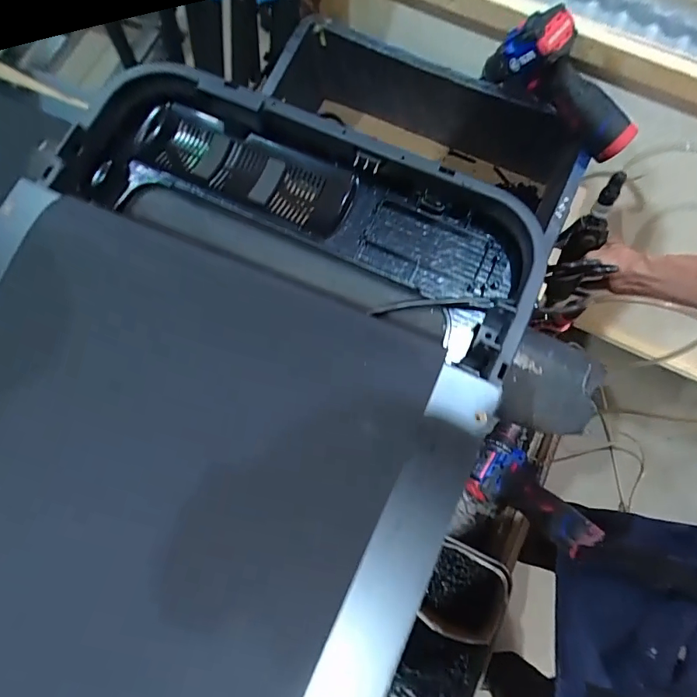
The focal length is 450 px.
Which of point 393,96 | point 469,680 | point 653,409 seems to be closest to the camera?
point 469,680

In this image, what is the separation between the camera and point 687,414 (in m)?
1.33

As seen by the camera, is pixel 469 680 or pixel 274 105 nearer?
pixel 274 105

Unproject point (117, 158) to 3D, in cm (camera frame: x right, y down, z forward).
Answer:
(-25.4, -21.0, 49.6)

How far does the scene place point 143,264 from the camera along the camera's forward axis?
0.42 m

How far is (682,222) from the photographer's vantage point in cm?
79.2

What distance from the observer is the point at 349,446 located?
40.8 cm

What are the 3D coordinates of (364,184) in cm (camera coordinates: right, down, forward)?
(1.7, -16.9, 46.1)

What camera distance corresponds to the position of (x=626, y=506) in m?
1.21

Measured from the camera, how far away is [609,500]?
1204 millimetres

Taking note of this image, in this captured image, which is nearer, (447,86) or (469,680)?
(469,680)

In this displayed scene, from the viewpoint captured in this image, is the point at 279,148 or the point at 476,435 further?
the point at 279,148

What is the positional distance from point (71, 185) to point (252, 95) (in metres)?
0.21

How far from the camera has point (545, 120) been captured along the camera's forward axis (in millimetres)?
643

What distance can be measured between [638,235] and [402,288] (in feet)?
2.16

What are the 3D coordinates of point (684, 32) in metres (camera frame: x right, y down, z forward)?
(0.772, -0.725, 1.018)

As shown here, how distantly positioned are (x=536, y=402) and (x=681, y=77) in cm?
47.5

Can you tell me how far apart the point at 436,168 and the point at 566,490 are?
1112 millimetres

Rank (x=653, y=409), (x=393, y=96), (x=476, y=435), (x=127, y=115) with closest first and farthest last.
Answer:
(x=476, y=435) < (x=127, y=115) < (x=393, y=96) < (x=653, y=409)

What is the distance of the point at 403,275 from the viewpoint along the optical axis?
17.41 inches

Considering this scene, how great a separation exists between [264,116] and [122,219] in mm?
174

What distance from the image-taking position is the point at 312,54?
729 mm

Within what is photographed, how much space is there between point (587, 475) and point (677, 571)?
0.83 meters
